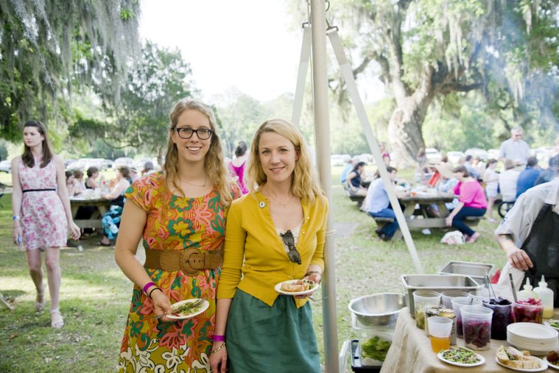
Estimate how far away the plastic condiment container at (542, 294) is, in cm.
204.5
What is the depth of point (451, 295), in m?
2.134
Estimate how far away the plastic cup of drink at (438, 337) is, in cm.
177.3
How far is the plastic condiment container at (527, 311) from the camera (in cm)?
189.5
